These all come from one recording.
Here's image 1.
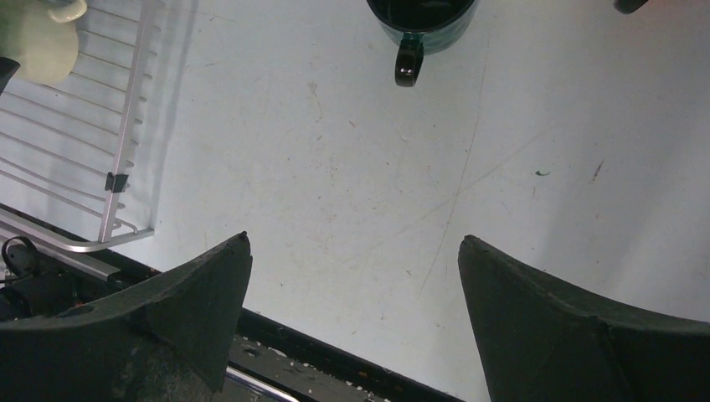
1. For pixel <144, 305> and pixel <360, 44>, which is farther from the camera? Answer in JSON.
{"result": "pixel <360, 44>"}
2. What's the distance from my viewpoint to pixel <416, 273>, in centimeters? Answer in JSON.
{"result_cm": 37.5}
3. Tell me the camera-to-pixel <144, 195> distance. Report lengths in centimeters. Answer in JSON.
{"result_cm": 44.0}
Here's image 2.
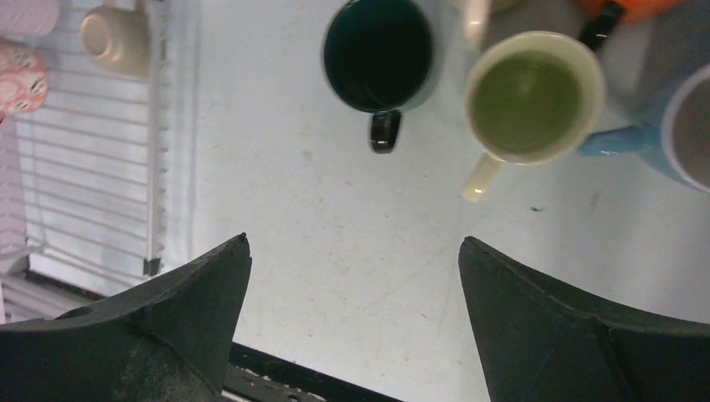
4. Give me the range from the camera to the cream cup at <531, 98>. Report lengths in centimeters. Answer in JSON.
{"result_cm": 31.6}
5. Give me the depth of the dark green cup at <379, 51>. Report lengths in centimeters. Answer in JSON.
{"result_cm": 34.7}
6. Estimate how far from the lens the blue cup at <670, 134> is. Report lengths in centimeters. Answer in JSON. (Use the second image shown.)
{"result_cm": 20.9}
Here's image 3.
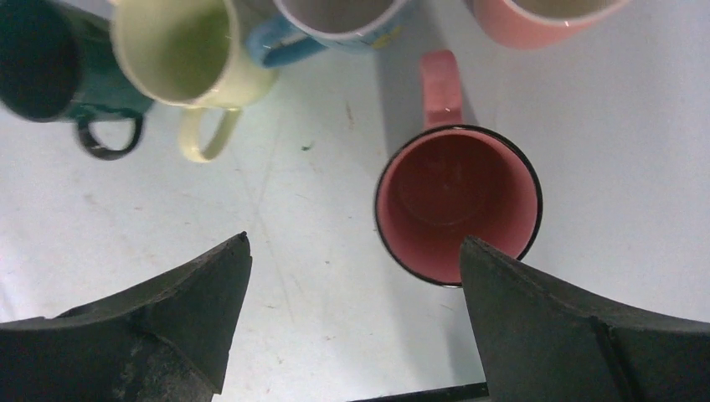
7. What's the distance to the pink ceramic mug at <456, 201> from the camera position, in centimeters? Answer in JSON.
{"result_cm": 29.8}
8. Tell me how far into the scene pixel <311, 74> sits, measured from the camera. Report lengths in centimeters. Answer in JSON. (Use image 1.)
{"result_cm": 37.0}
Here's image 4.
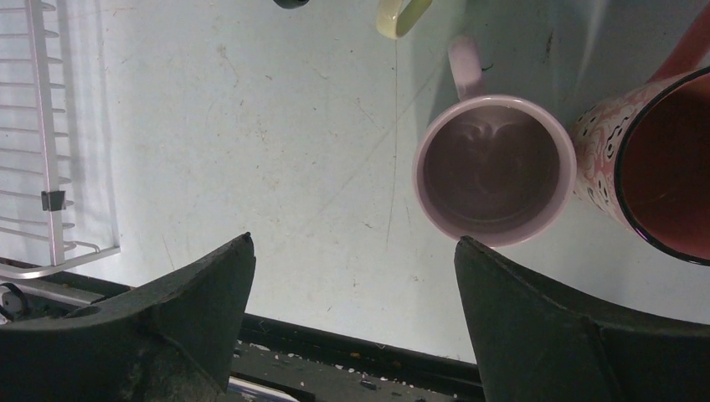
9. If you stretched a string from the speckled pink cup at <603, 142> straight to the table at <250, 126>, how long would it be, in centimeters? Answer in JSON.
{"result_cm": 28.5}
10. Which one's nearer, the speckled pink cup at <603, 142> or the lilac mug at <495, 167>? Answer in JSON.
{"result": "speckled pink cup"}
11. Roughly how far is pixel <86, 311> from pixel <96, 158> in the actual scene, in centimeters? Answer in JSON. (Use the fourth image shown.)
{"result_cm": 42.7}
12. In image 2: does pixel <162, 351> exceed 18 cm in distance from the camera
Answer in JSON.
{"result": false}
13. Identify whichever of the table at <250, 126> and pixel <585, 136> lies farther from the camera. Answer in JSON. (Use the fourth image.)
{"result": "table at <250, 126>"}
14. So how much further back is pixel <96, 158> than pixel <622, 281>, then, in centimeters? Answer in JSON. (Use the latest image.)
{"result_cm": 14.3}
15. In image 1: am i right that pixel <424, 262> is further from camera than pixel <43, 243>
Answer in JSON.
{"result": false}
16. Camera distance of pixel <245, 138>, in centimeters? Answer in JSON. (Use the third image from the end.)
{"result_cm": 42.3}
